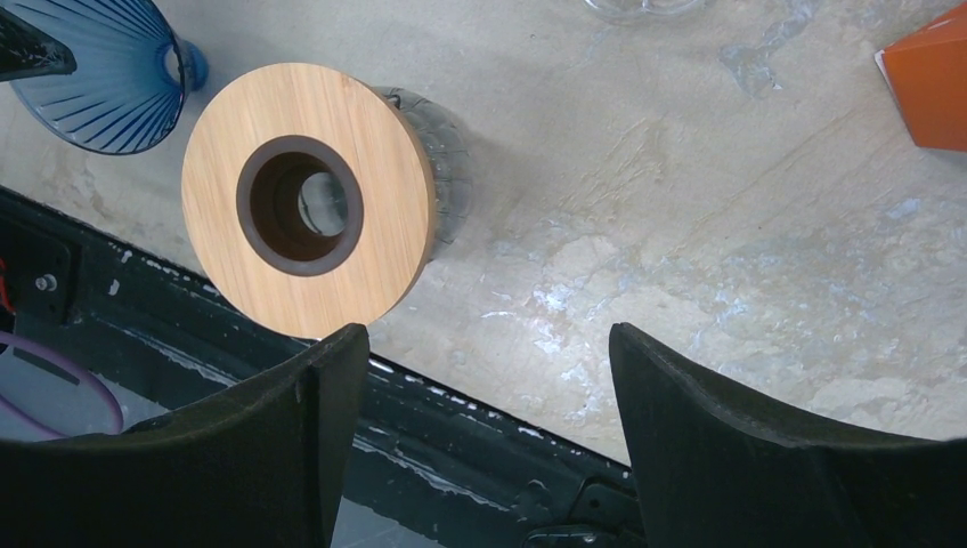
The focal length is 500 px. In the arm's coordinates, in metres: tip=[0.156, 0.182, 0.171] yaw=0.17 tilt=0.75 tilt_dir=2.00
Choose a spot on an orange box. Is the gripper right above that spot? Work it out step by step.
Orange box: at (921, 63)
Where the gripper would land: (551, 261)
Offset right in the picture ≈ 0.169 m
Offset up in the picture ≈ 0.100 m
Picture right, in the arm's axes = (cos(yaw), sin(yaw)) = (cos(0.17), sin(0.17)) = (0.986, 0.169)
Picture up, in the arm's axes = (-sin(yaw), cos(yaw)) = (-0.169, 0.986)
Move = offset right · picture right + offset up · picture up = 0.169 · (0.986, 0.169) + 0.100 · (-0.169, 0.986) = (0.150, 0.127) m
New position = tip + move = (0.156, 0.182) + (0.150, 0.127) = (0.306, 0.309) m
Length of the move = √(0.150² + 0.127²) = 0.197 m
Lined up (within 0.02 m)? 0.197 ≥ 0.02, so no
